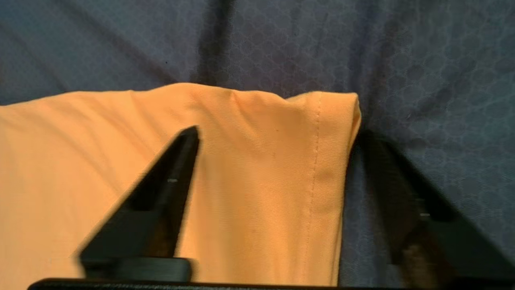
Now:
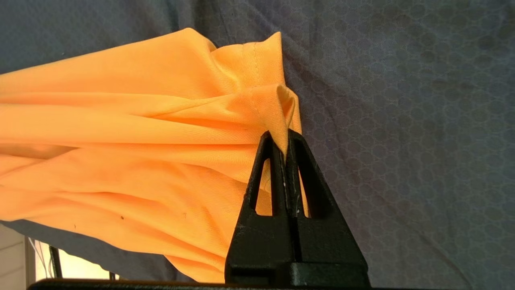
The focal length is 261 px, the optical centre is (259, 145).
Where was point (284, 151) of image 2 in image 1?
moved
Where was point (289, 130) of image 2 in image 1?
moved
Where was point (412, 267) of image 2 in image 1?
out of view
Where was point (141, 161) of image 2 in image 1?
out of view
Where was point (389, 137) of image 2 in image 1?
out of view
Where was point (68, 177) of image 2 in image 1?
out of view
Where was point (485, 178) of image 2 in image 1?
out of view
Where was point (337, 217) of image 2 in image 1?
on the gripper
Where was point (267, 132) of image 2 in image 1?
moved
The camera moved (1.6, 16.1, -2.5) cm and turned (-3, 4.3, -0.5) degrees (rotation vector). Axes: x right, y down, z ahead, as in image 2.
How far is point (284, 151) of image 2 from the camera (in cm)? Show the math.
Same point in image 1: it moved, so can't triangulate
Depth by eye ≈ 11.7 cm
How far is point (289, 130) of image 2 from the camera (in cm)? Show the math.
Same point in image 1: it moved, so can't triangulate
Depth by eye ≈ 12.4 cm
